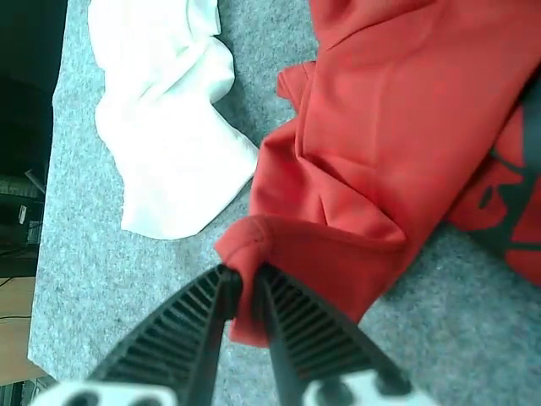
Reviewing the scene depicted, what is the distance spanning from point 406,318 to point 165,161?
0.545 feet

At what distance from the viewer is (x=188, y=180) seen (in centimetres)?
24.0

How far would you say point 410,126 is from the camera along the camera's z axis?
13.5 centimetres

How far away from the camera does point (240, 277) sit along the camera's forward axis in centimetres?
12.2

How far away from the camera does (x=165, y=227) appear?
0.249m

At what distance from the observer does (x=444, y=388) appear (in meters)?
0.156

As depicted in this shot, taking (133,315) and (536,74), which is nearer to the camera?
(536,74)

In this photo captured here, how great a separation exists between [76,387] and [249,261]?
62mm

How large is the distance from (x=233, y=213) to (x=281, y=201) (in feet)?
0.214

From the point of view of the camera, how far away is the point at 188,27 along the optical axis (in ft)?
0.810

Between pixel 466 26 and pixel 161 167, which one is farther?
pixel 161 167

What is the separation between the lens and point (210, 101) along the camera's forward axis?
225mm

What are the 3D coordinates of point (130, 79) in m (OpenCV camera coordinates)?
(-0.102, -0.092, 0.283)

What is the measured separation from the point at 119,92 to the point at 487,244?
262mm

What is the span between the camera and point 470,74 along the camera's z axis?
0.128 meters

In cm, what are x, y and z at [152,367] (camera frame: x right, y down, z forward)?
(-2.5, 3.5, 8.3)

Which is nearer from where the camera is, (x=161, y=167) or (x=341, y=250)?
(x=341, y=250)
